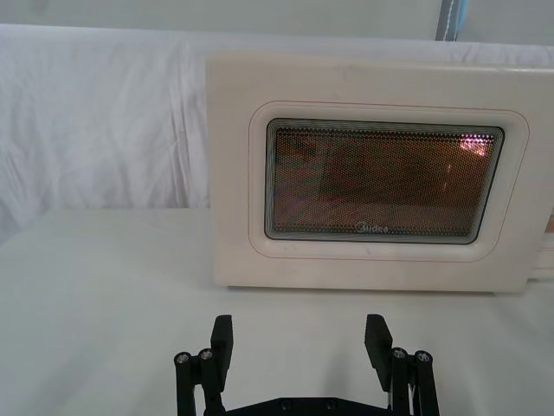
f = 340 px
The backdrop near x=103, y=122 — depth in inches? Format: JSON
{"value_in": 24.3}
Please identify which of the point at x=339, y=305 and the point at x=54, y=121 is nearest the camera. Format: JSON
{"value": "point at x=339, y=305"}
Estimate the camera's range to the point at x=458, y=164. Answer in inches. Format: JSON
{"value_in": 13.5}
